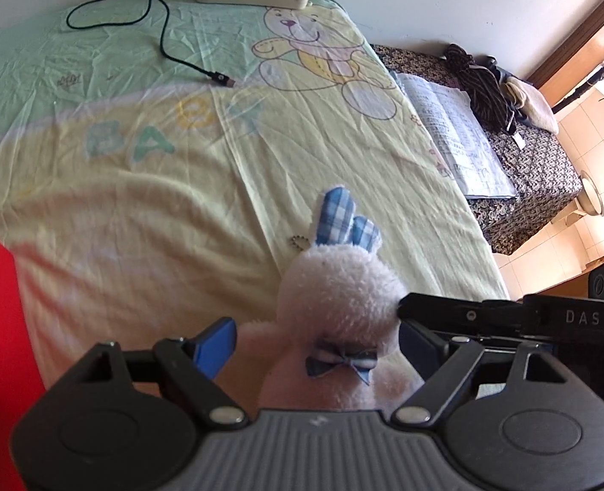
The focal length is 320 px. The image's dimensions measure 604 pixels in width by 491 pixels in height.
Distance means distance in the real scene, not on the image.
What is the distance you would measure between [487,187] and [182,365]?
1.886ft

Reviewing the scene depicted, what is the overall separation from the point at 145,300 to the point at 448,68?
0.83m

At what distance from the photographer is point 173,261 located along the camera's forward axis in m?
0.20

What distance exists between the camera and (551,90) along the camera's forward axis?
840 millimetres

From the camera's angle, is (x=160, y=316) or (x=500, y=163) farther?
(x=500, y=163)

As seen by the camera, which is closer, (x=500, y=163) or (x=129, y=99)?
(x=129, y=99)

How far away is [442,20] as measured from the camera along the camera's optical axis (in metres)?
0.56

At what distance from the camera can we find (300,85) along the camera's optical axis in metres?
0.30

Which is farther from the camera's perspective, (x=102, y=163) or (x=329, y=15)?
(x=329, y=15)

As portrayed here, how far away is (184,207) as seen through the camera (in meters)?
0.22

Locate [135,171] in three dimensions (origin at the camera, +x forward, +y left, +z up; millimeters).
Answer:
(217, 130, 56)

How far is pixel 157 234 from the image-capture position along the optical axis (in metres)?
0.20

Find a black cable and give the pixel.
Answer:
[162, 43]

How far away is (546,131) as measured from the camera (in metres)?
0.76

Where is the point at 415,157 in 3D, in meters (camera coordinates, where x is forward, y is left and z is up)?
(0.304, -0.117, 0.092)

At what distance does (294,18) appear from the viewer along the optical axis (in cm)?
35.3

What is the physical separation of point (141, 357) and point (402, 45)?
0.80 meters

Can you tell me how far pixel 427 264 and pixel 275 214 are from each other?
134 mm
